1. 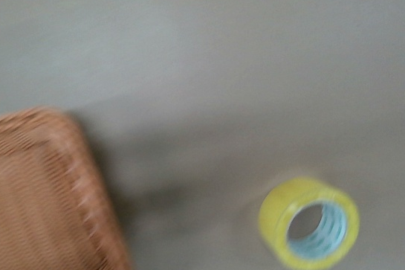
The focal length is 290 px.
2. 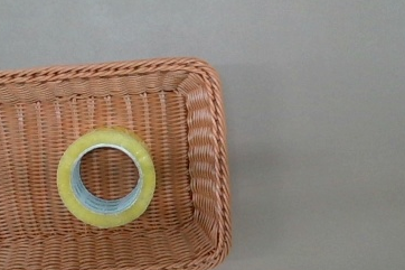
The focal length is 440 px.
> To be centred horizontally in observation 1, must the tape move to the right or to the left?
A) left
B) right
A
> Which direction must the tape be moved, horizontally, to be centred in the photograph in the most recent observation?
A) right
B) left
A
